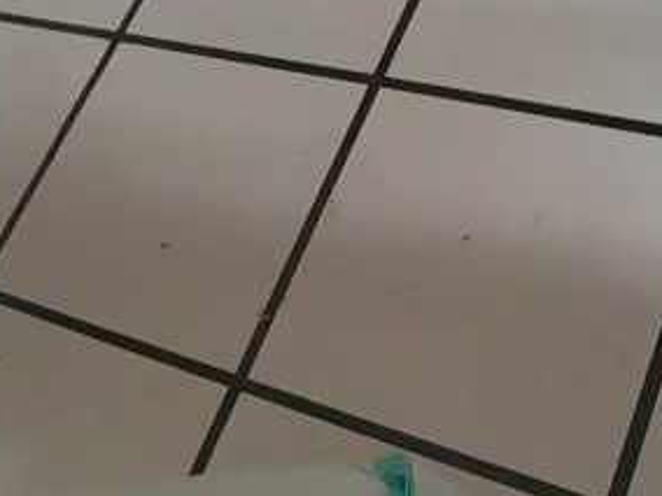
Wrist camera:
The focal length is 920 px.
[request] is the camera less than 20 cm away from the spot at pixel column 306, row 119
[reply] No.
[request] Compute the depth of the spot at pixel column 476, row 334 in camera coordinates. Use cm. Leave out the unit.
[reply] 23.3
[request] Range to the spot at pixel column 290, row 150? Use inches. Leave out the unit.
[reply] 10.9
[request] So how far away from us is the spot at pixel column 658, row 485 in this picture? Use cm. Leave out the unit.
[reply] 20.4
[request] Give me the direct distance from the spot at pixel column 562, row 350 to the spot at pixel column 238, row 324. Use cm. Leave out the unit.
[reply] 8.7
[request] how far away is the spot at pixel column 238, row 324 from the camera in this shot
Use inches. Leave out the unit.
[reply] 10.0
